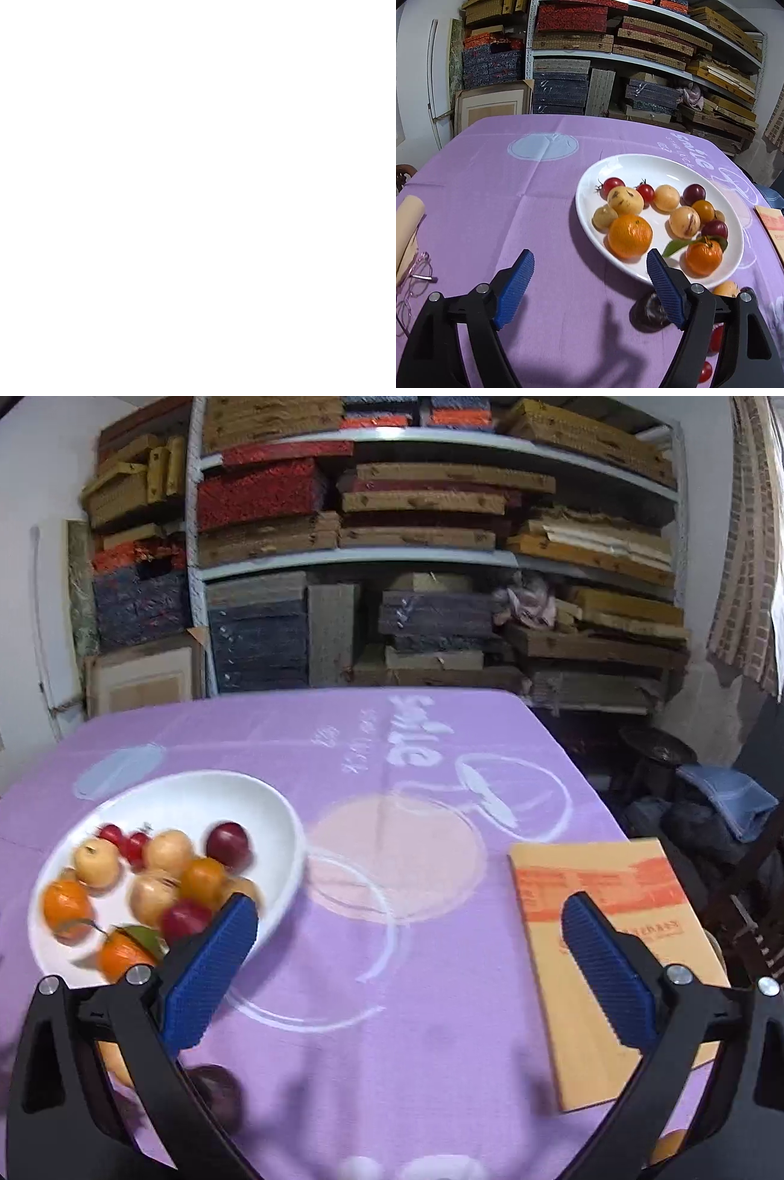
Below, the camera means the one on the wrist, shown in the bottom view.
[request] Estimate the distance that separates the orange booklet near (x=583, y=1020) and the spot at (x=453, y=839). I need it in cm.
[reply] ~18.8 cm
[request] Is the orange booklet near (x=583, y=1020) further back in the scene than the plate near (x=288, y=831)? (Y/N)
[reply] N
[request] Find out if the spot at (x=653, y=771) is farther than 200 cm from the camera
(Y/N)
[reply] N
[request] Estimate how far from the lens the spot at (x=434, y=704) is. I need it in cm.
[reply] 59.3 cm.
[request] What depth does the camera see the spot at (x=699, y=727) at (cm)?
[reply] Close to 111.6 cm.
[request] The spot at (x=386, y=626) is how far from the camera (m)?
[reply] I'd estimate 1.205 m.
